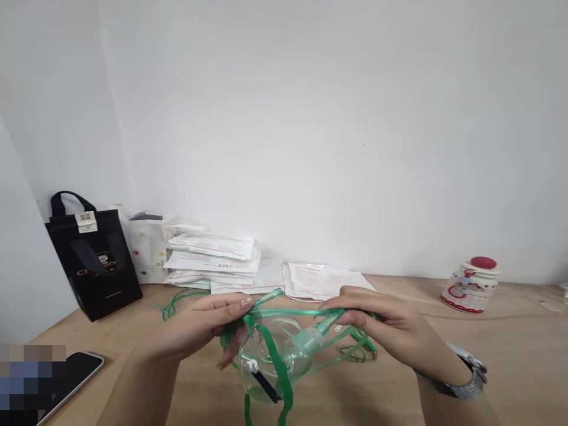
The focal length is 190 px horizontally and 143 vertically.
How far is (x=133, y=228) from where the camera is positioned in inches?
17.25

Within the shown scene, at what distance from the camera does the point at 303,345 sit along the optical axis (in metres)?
0.159

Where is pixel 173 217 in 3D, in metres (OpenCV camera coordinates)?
(-0.339, 0.018, 0.517)

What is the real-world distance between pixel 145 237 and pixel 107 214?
0.142 m

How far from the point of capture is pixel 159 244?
18.36 inches

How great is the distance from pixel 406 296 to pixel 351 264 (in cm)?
17.9

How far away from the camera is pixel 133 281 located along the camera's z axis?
404mm

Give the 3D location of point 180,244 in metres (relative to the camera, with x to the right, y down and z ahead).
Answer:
(-0.290, 0.115, 0.475)

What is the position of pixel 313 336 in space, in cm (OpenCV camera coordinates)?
(2.3, 13.8, 16.4)

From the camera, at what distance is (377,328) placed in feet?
0.609

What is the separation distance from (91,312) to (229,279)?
12.53 inches

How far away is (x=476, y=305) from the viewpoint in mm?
565

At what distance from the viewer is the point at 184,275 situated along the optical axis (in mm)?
467

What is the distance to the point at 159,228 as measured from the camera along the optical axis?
458mm

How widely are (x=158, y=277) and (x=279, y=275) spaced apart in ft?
1.189

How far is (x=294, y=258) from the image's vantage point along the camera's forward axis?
26.32 inches

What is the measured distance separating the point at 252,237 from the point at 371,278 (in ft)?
1.422

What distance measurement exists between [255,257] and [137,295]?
1.103 ft
